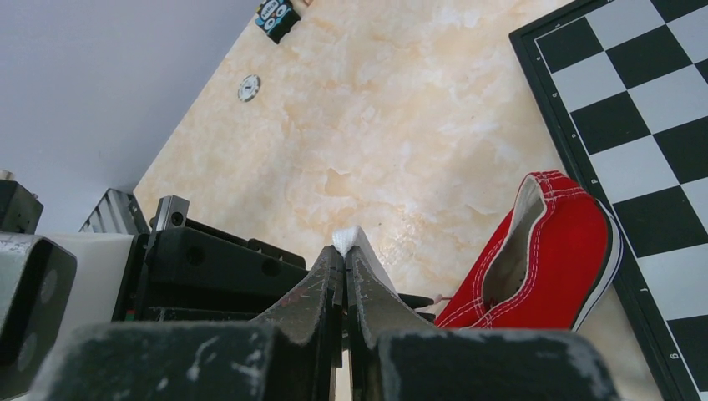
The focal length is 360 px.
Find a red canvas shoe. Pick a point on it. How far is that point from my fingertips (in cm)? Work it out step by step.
Where the fingertips would meet: pixel (344, 253), depth ≈ 14.9 cm
Red canvas shoe: pixel (537, 281), depth ≈ 19.0 cm
Ahead = object depth − fingertip depth = 19.0 − 14.9 = 4.1 cm
Right of the fingertips ≈ 10.1 cm
Down from the fingertips ≈ 2.1 cm
Straight-line distance = √(ahead² + right² + down²) = √(4.1² + 10.1² + 2.1²) = 11.1 cm
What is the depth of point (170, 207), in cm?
15.2
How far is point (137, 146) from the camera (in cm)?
61.3
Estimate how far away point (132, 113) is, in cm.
57.7
